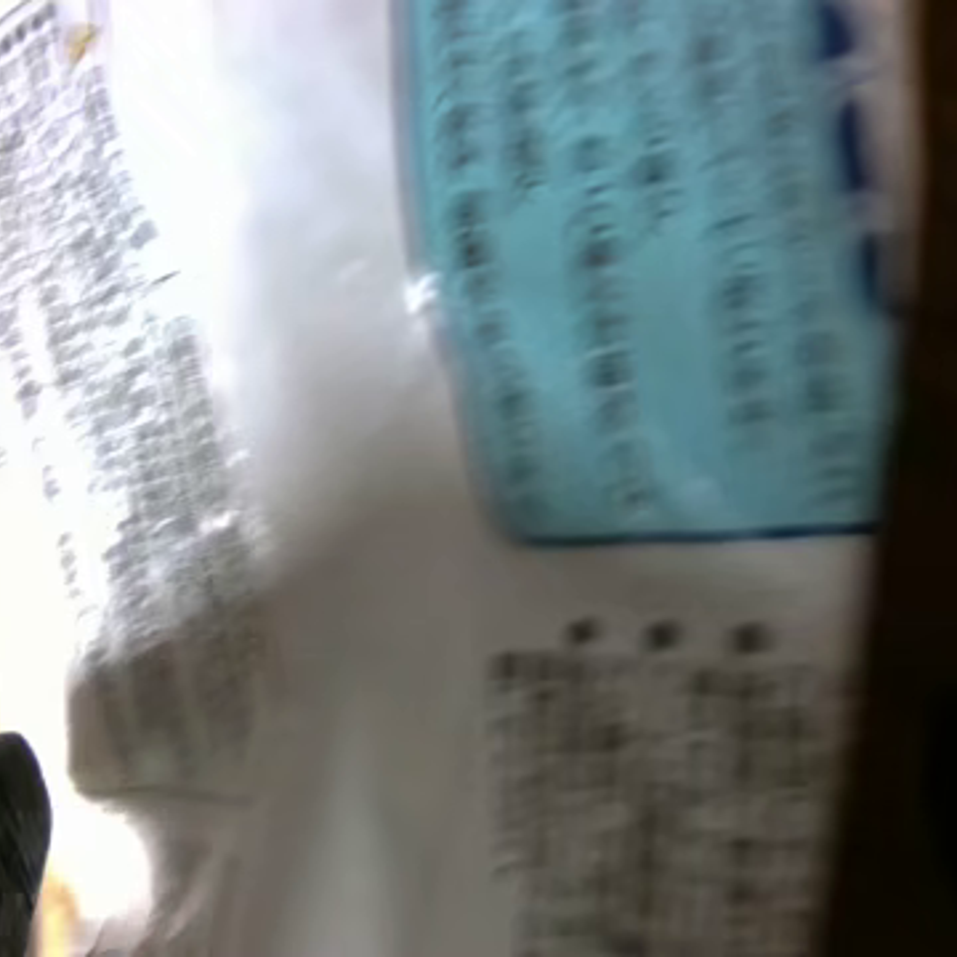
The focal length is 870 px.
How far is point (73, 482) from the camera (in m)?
0.092
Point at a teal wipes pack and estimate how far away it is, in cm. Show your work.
Location: (641, 163)
Edge pixels: (430, 274), (879, 258)
Size in the image = √((879 − 430)² + (274 − 258)²) = 449 px
Actual size ≈ 3.4 cm
Depth = focal length × actual size / size in the image = 870 × 3.4 / 449 = 6.6 cm
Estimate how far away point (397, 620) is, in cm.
7.5
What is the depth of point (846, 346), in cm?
6.1
